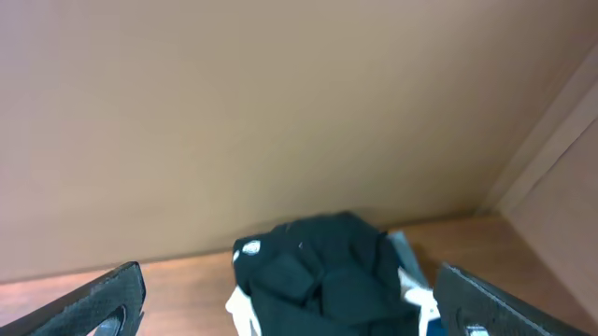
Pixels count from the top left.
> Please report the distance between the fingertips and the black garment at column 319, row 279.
11.1 inches
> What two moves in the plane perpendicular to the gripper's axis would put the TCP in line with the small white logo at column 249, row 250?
left: 2.4 inches and down: 7.5 inches
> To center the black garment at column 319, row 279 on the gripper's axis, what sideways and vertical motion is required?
right: 1.0 inches and down: 7.8 inches
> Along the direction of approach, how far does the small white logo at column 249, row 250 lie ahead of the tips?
9.5 inches
